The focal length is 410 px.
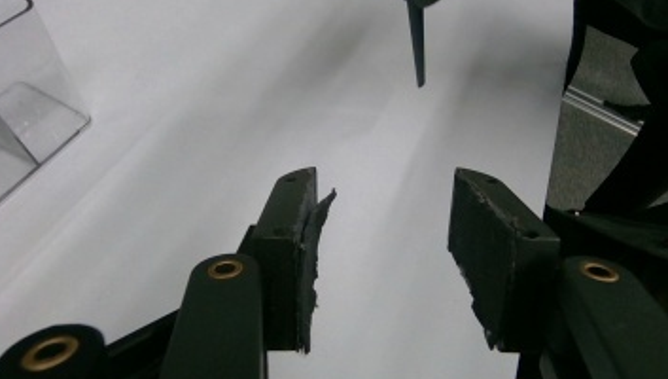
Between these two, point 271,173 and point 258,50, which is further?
point 258,50

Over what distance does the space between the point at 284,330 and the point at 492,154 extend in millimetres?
271

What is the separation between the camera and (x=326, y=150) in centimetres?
28.3

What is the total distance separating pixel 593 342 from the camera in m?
0.06

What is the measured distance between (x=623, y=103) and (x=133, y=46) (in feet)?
5.14

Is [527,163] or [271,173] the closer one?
[271,173]

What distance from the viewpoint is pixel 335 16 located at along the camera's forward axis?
13.86 inches

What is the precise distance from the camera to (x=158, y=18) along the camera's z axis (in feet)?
1.04

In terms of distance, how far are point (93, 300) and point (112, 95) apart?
0.14 meters

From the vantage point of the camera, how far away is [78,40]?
0.961ft

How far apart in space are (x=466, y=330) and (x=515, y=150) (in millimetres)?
150

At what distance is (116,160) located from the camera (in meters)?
0.25

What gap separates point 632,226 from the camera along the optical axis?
1.184ft

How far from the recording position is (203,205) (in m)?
0.25

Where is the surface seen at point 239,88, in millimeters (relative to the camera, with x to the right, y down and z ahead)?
(-68, -73, 296)

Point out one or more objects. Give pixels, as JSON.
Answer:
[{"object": "clear box", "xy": [6, 127]}]

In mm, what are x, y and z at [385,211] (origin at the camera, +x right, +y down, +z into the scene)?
(34, 14, 269)

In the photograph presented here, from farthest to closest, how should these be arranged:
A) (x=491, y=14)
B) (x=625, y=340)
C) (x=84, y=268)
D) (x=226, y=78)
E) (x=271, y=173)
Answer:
1. (x=491, y=14)
2. (x=226, y=78)
3. (x=271, y=173)
4. (x=84, y=268)
5. (x=625, y=340)
